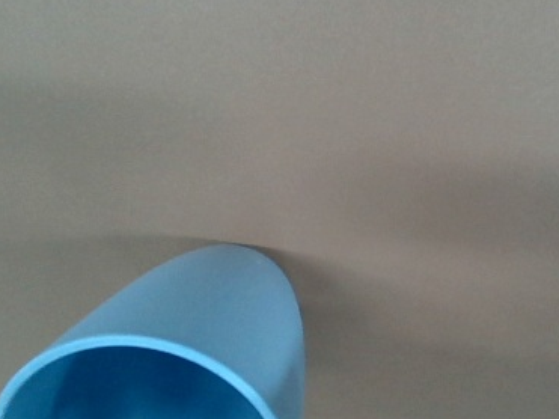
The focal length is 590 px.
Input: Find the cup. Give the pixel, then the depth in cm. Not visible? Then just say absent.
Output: column 217, row 320, 16.0 cm
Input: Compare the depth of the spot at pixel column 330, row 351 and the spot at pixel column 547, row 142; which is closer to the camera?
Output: the spot at pixel column 547, row 142
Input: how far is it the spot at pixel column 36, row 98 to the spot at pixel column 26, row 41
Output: roughly 2.1 cm
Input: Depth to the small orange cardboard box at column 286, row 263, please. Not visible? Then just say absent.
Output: absent
